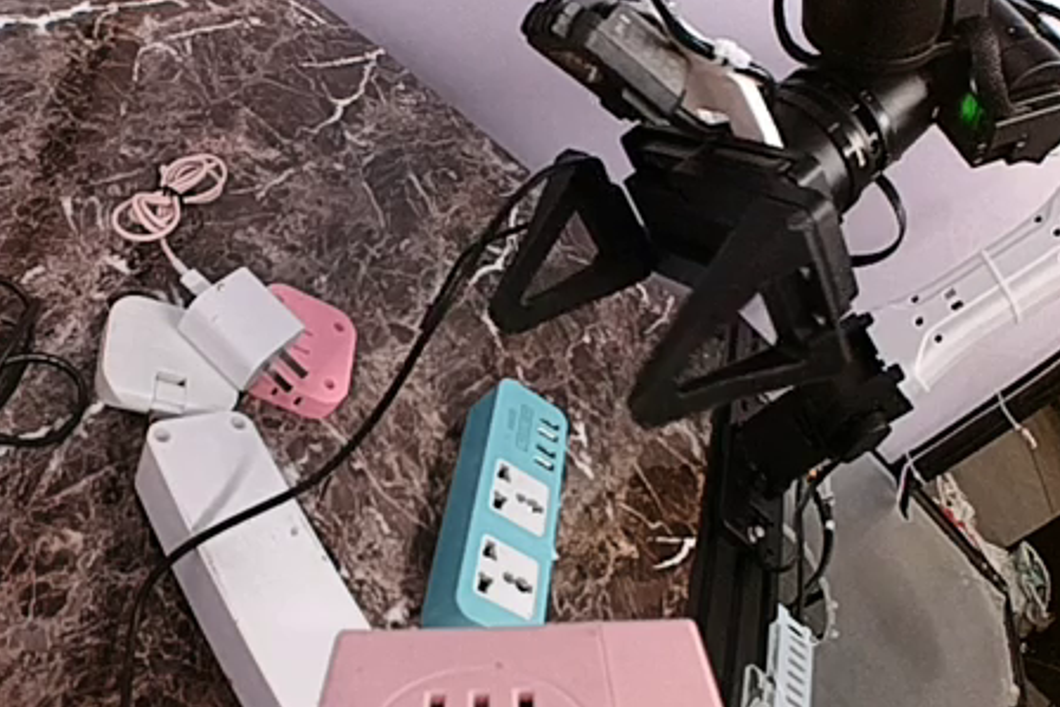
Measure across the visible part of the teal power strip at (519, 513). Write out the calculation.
Physical size ≈ 5.6 cm
Edge pixels: (450, 499), (557, 521)
Size in pixels = √((557 - 450)² + (521 - 499)²) = 109 px
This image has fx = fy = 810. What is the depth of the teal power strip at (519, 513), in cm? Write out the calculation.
Distance from the camera = focal length · physical size / size in pixels = 810 · 5.6 / 109 = 41.6 cm
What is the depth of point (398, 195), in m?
0.547
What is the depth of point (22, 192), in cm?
34.6
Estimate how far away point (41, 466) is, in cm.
28.8
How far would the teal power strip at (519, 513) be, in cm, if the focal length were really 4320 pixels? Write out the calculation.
Distance from the camera = focal length · physical size / size in pixels = 4320 · 5.6 / 109 = 221.9 cm
